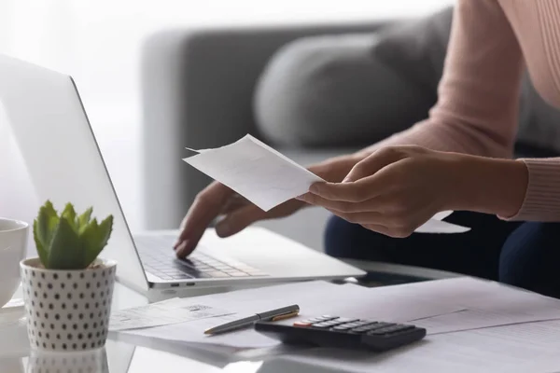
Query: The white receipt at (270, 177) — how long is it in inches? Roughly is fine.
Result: 9
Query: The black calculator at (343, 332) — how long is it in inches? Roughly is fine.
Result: 5
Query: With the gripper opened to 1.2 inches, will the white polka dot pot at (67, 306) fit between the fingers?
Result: No.
